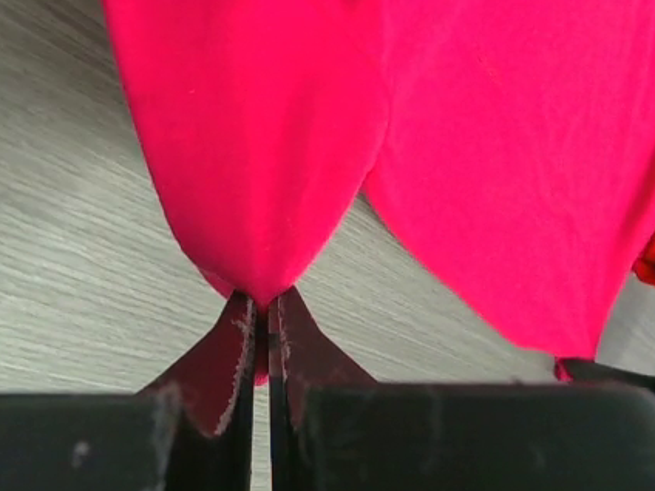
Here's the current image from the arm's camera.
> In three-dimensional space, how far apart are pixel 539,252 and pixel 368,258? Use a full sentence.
A straight line from pixel 539,252 to pixel 368,258 would be 17.5 cm long.
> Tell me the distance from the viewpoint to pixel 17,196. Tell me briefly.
Pixel 17,196 lies at roughly 20.4 cm from the camera.
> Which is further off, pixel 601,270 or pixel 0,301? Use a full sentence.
In terms of distance to the camera, between pixel 601,270 and pixel 0,301 the larger belongs to pixel 601,270.
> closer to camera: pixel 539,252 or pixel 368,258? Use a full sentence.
Measured from the camera, the closer of pixel 539,252 and pixel 368,258 is pixel 368,258.
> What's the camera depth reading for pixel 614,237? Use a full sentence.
Relative to the camera, pixel 614,237 sits at a depth of 52.7 cm.
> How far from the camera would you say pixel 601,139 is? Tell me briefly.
Measured from the camera, pixel 601,139 is 46.3 cm away.
